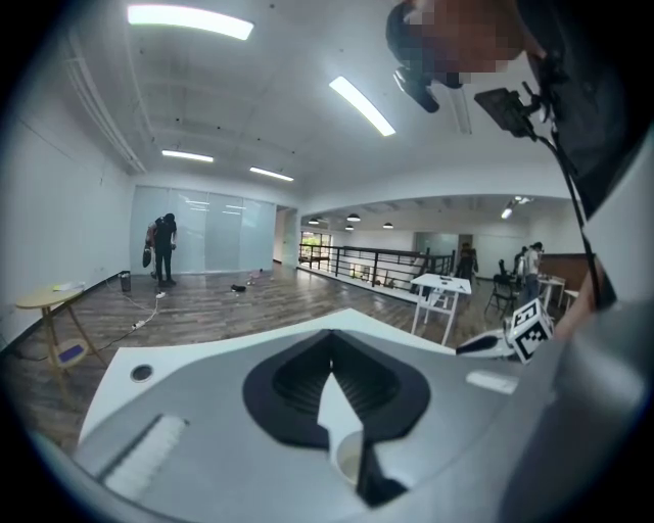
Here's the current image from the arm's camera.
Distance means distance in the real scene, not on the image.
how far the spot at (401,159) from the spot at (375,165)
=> Around 2.0 ft, point to point.
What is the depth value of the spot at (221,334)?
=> 4.4 ft.
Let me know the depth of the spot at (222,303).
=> The spot at (222,303) sits about 6.7 ft away.
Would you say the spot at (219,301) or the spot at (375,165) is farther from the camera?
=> The spot at (375,165) is further away.
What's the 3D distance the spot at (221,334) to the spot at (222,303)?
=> I'd say 2.8 ft.
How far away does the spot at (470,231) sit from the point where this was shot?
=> Roughly 11.4 ft.
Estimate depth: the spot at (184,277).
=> It's about 9.4 ft away.
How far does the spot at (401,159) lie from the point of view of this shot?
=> I'd say 9.1 ft.
